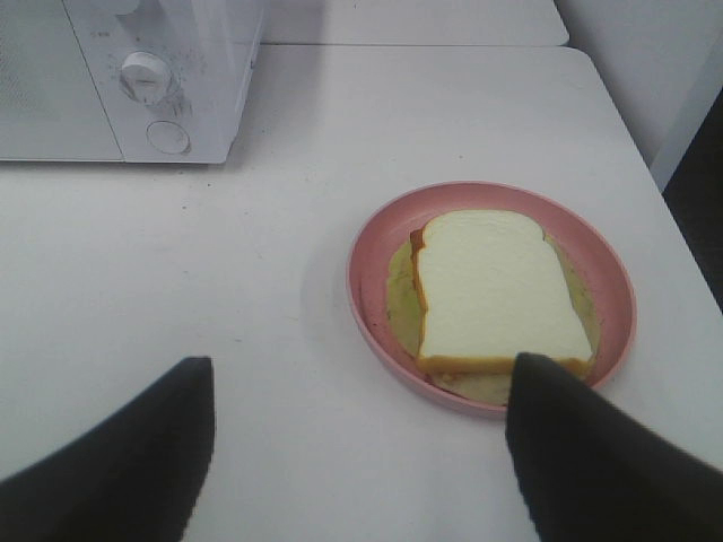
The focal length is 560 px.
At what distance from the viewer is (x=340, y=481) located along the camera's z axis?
0.34m

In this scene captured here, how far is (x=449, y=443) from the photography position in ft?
1.19

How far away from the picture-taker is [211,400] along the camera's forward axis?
118mm

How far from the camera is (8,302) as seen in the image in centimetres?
43.5

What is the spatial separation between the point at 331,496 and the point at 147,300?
20.6 cm

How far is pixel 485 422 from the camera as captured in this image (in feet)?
1.22

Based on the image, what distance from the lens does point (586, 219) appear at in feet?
1.64

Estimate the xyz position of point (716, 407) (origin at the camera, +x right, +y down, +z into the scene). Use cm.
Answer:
(23.8, 10.6, 38.2)

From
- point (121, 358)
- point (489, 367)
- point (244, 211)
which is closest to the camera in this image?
point (489, 367)

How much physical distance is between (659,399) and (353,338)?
21.2 cm

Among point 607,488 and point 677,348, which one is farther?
point 677,348

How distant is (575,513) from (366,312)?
332mm

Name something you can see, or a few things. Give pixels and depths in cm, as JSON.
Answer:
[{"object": "sandwich", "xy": [497, 289], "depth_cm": 38.3}, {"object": "pink plate", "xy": [368, 265], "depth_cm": 44.7}]

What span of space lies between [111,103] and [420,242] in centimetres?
28.3

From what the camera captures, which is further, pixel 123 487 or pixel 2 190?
pixel 2 190

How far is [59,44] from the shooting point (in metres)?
0.43

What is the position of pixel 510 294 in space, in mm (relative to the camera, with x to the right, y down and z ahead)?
(100, 30, 380)

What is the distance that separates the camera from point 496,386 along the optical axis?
36.6 centimetres
